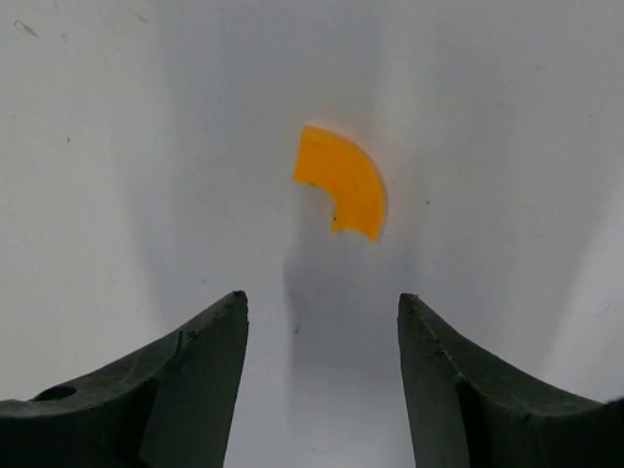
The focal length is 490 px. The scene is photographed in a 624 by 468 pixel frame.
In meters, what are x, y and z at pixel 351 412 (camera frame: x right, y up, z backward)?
(0.018, -0.082, -0.222)

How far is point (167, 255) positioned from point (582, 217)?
0.151 metres

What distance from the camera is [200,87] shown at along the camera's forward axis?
0.157 metres

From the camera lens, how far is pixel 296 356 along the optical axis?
20.9 cm

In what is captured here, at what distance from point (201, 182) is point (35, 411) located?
0.385 feet

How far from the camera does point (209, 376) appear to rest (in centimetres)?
10.8

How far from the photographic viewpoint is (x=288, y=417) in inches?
8.96

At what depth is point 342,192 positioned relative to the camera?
0.531ft

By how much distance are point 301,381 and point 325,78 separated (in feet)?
0.427

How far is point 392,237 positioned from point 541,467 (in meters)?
0.130

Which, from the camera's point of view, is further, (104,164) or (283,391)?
(283,391)

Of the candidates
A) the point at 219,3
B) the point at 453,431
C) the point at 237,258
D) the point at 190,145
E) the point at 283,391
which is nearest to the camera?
the point at 453,431

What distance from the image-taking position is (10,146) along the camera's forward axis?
0.571ft

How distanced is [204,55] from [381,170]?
0.217 feet

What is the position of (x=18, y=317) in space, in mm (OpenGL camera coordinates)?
(-125, -36, -213)

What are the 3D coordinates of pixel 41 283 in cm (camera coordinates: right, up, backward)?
(-10.9, -2.0, -20.3)

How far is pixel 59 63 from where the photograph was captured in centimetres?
15.8

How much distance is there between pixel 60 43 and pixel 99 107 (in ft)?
0.070

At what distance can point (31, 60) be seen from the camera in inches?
6.24

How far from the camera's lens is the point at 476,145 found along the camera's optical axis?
0.156 meters

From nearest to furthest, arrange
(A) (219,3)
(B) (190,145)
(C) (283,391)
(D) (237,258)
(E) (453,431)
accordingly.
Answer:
(E) (453,431)
(A) (219,3)
(B) (190,145)
(D) (237,258)
(C) (283,391)

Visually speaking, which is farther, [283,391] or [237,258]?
[283,391]

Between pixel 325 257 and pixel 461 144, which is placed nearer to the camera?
pixel 461 144
